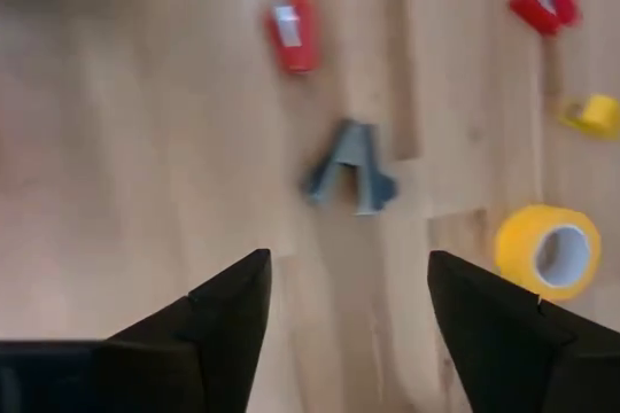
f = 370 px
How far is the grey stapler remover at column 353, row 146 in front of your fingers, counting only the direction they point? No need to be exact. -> 119 millimeters
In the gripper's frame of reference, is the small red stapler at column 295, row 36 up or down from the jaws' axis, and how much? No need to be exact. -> Up by 75 millimeters
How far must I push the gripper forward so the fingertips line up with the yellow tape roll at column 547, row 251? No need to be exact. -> 128 millimeters
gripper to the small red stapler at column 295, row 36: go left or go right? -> Left
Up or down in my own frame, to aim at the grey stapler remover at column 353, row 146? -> Up
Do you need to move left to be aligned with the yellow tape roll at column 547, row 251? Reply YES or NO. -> NO
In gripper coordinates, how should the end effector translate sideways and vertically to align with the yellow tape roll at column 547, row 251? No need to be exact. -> Right by 142 millimeters / down by 56 millimeters
